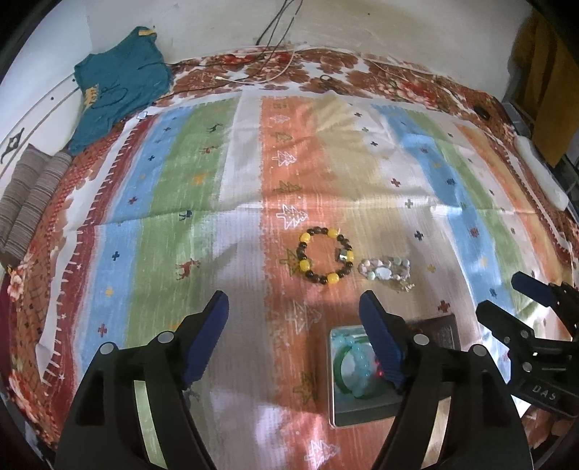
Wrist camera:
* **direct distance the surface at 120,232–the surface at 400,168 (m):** 0.50
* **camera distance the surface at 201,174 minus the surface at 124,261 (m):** 0.09
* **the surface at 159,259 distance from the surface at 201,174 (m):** 0.16
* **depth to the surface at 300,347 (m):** 0.21
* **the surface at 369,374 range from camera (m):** 0.20
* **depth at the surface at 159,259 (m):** 0.25
